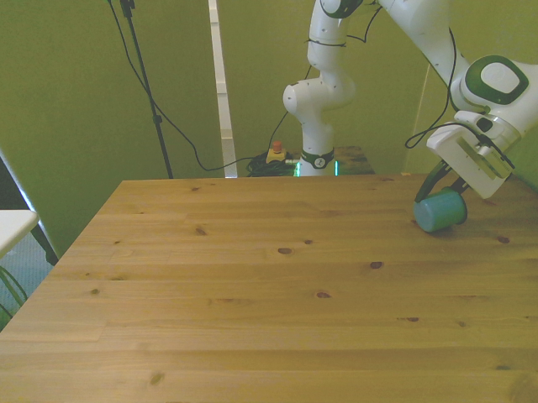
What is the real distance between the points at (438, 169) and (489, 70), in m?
0.21
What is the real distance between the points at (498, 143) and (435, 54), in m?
0.27
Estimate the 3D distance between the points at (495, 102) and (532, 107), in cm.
6.2
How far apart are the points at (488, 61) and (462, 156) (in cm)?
18.8
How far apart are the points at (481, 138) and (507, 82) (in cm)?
11.0
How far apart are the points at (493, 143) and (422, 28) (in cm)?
29.4
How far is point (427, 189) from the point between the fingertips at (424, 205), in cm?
4.4
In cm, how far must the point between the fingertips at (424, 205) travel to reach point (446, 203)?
4.7
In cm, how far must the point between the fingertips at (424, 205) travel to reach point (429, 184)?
5.5
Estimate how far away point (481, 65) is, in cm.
65.5
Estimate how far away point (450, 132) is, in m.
0.66
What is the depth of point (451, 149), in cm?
67.6
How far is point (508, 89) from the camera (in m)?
0.64
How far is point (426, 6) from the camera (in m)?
0.69
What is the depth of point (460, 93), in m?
0.72
